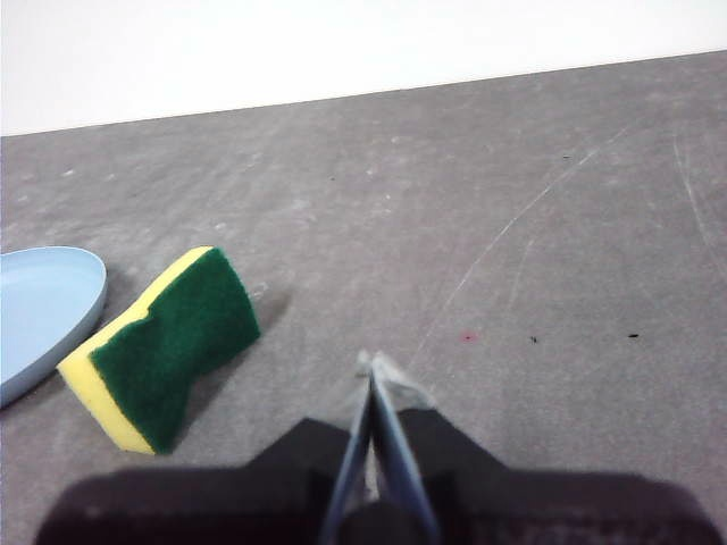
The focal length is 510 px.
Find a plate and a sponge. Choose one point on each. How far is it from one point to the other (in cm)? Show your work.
Plate: pixel (53, 284), depth ≈ 41.1 cm
Sponge: pixel (132, 374), depth ≈ 24.5 cm
Gap in the image plane ≈ 14.5 cm
Depth gap = 41.1 - 24.5 = 16.6 cm
Total distance = √(gap in the image plane² + depth gap²) = √(14.5² + 16.6²) = 22.0 cm
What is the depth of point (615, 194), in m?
0.409
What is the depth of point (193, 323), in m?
0.286
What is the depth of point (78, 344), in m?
0.339
